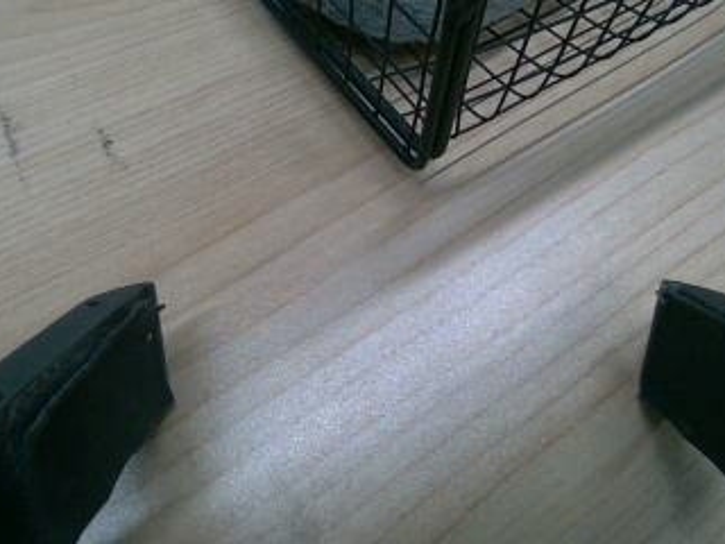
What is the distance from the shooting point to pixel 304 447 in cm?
9.2

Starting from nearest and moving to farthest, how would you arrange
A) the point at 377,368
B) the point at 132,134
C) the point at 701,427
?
1. the point at 701,427
2. the point at 377,368
3. the point at 132,134

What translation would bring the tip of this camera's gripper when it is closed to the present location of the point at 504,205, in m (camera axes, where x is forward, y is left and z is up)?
(0.004, -0.027, 0.023)

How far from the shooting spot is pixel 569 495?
0.292 feet

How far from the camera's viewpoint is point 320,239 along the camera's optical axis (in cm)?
11.2

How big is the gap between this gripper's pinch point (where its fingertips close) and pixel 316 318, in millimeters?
20

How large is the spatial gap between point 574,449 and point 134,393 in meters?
0.078

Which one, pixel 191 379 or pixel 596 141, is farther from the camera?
pixel 596 141

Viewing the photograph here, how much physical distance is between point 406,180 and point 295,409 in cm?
6.0

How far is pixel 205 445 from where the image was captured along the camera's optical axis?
0.301 ft

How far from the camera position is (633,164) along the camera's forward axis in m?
0.124

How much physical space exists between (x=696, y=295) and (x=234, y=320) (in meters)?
0.083

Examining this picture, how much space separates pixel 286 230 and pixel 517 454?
0.220 feet

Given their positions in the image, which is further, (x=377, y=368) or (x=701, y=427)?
(x=377, y=368)

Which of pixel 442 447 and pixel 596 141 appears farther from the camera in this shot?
pixel 596 141

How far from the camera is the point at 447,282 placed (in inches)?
4.26

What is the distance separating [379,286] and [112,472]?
60mm

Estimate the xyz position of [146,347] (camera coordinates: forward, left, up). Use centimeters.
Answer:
(7.7, 3.4, -1.2)

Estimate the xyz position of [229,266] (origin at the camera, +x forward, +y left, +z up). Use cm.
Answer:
(10.9, 2.9, 0.1)

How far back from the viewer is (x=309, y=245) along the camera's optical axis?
0.111 meters

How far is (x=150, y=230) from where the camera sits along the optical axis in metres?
0.112

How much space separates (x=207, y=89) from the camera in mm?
132

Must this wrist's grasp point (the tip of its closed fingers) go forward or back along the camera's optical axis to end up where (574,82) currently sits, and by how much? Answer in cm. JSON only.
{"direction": "forward", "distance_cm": 2.3}

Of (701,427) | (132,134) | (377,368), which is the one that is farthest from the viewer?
(132,134)

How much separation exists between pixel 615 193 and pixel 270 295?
0.281ft

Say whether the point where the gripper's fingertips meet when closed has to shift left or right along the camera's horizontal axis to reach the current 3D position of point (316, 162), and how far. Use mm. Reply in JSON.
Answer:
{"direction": "left", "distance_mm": 19}

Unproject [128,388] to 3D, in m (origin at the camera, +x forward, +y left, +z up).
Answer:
(0.072, 0.035, -0.017)
